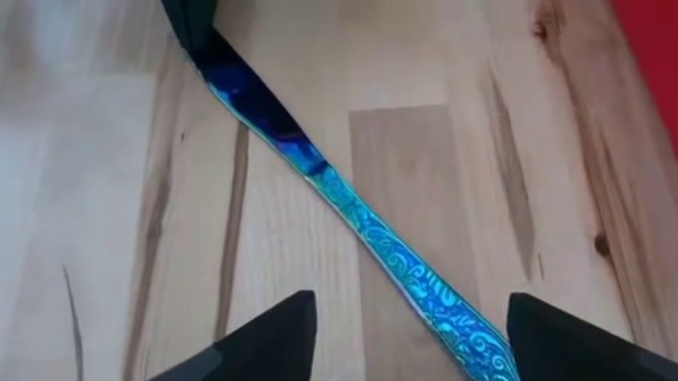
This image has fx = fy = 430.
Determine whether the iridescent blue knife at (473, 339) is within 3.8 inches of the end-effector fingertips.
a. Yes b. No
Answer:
a. Yes
